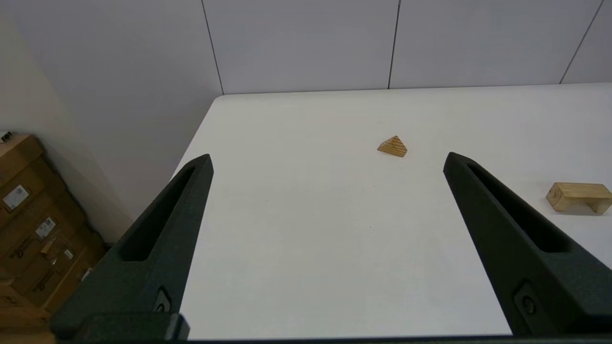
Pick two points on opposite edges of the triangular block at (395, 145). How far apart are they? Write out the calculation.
Physical size ~ 4.2 cm
Endpoints: (383, 141), (407, 149)
Apparent size = sqrt((407 - 383)**2 + (149 - 141)**2) = 25 px
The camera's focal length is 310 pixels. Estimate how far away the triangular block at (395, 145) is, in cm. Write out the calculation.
Depth = focal length * physical size / apparent size = 310 * 4.2 / 25 = 52.1 cm
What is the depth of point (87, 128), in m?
0.790
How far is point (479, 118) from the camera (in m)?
0.615
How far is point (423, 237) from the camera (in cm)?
39.9
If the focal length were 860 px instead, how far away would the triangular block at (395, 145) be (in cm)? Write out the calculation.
Depth = focal length * physical size / apparent size = 860 * 4.2 / 25 = 144.5 cm
